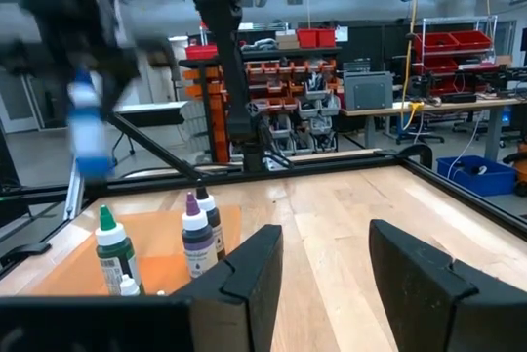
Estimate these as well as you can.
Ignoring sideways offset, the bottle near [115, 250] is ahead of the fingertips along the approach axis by 16 cm.
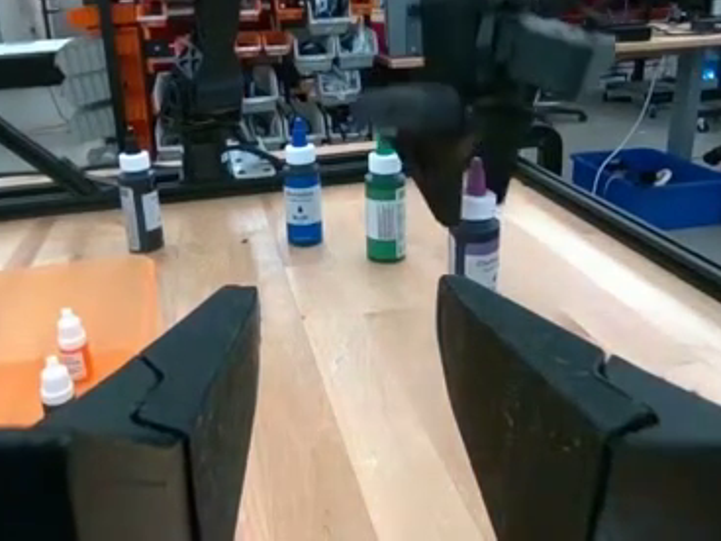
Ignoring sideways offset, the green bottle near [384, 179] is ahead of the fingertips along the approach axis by 40 cm.
